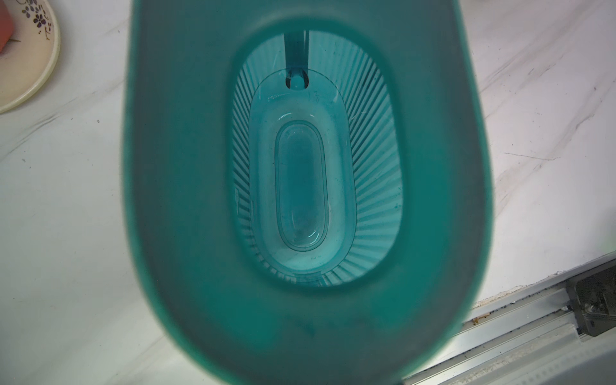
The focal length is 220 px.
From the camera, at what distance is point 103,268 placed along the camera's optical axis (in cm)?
21.0

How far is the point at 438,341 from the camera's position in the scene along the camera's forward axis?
2.47 inches

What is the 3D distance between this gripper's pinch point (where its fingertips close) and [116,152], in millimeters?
258

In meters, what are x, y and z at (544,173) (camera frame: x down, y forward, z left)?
(-0.027, 0.312, -0.331)

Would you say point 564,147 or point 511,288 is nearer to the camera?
point 511,288

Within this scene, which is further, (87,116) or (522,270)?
(522,270)

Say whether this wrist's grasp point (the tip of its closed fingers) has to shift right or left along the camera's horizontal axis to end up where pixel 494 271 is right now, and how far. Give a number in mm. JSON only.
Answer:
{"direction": "right", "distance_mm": 232}

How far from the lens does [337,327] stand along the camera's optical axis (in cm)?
5.8

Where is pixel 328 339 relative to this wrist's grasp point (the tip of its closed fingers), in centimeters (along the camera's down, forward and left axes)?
(-0.2, -1.9, -0.4)

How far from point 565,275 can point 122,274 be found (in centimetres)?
54.9

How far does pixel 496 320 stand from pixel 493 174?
179 millimetres

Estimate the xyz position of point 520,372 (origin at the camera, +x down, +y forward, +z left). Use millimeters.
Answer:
(214, 273, -259)

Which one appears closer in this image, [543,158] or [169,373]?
[169,373]

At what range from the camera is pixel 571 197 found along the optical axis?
12.42 inches

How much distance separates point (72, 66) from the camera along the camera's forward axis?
224mm

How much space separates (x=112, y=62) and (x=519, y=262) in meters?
0.540

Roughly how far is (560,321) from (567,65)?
0.364 m

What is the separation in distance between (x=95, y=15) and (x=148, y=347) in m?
0.329

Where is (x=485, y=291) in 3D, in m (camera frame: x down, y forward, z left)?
(0.118, 0.277, -0.216)

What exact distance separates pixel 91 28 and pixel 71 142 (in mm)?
118

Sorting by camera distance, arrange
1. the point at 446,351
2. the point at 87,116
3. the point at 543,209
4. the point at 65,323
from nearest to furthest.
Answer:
the point at 65,323, the point at 87,116, the point at 446,351, the point at 543,209

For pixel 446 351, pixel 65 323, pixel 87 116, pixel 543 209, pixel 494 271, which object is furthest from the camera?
pixel 543 209

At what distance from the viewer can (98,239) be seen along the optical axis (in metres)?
0.212

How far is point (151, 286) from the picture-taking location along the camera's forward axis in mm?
51

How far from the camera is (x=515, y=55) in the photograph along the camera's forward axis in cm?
32.4

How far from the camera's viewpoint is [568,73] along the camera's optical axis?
0.339 meters

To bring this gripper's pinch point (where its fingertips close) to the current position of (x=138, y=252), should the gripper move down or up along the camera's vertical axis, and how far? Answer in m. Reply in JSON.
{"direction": "up", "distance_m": 0.037}
